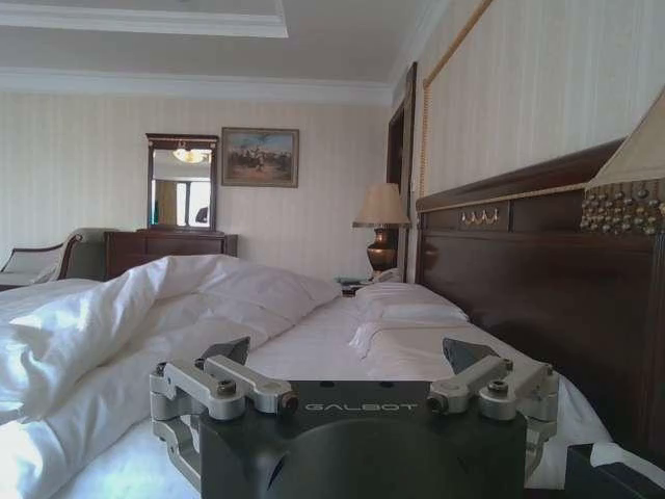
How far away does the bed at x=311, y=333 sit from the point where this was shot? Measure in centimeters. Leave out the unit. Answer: 160.1
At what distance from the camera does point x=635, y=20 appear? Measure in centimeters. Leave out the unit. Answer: 89.1
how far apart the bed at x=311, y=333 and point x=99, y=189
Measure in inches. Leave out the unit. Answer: 144.2
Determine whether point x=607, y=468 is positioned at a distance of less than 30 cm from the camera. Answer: no
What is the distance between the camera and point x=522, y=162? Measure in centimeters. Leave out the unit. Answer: 136.2
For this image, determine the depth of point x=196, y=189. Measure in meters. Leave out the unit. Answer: 4.237
